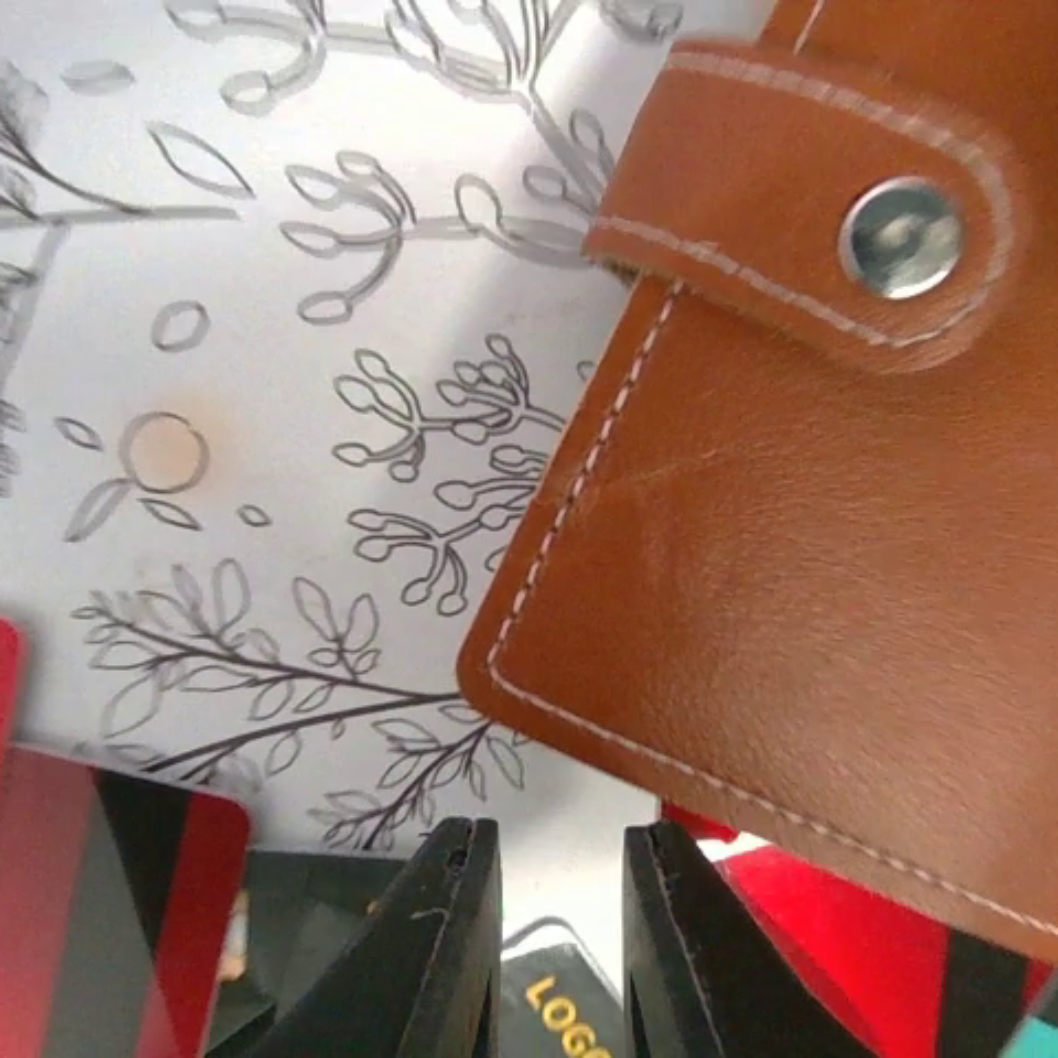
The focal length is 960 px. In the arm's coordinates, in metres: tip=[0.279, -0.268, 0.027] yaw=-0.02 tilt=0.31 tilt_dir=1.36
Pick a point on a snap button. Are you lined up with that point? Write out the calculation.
Snap button: pixel (898, 247)
Where the gripper would land: (557, 800)
Gap right in the image ≈ 0.028 m
Gap up in the image ≈ 0.059 m
Image right, in the arm's axes = (cos(yaw), sin(yaw)) = (cos(-0.02), sin(-0.02)) = (1.000, -0.020)
Image up, in the arm's axes = (-sin(yaw), cos(yaw)) = (0.020, 1.000)
Move = gap right × image right + gap up × image up = 0.028 × (1.000, -0.020) + 0.059 × (0.020, 1.000) = (0.029, 0.058) m
Goal = tip + move = (0.279, -0.268) + (0.029, 0.058) = (0.308, -0.210) m
Length of the move = √(0.029² + 0.058²) = 0.065 m
Lined up (within 0.02 m)? 0.065 ≥ 0.02, so no
